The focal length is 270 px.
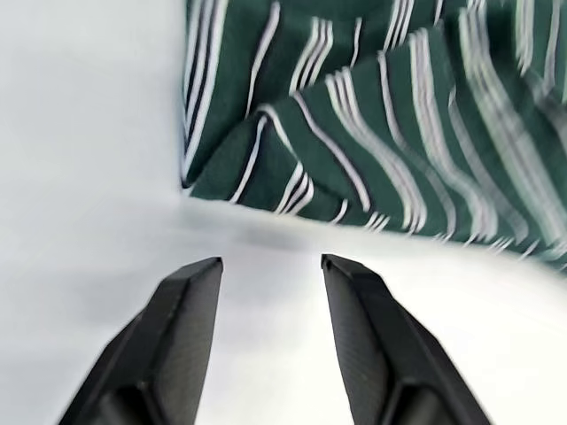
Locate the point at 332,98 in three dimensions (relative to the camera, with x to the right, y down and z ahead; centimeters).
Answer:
(2.3, -6.1, 12.6)

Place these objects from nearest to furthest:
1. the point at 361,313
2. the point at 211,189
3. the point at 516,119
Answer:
the point at 361,313 < the point at 211,189 < the point at 516,119

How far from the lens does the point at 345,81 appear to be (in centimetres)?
12.7

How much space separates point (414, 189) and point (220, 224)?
10.3cm

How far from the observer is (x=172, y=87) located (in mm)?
115

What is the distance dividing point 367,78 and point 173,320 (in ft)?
0.44

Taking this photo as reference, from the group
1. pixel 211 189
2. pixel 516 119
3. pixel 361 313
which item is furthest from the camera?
pixel 516 119

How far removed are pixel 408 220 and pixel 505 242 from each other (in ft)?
0.27

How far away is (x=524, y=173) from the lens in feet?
0.56

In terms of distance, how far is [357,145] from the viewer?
13.4cm

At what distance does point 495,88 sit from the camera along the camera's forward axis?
0.16 meters

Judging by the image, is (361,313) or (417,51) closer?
(361,313)

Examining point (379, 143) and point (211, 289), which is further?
point (379, 143)

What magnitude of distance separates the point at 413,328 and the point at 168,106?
121 millimetres

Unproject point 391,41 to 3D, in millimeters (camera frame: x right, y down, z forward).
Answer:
(57, -100, 143)

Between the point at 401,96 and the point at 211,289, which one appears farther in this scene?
the point at 401,96

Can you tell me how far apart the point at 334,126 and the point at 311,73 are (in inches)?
1.04

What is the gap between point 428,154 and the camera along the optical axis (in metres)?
0.15

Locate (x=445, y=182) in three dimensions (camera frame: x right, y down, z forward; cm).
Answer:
(9.3, -2.7, 15.4)

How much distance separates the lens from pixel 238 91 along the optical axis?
0.11 m

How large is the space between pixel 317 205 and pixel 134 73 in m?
0.10

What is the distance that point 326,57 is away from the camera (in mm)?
129

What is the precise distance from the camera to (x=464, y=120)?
164 millimetres
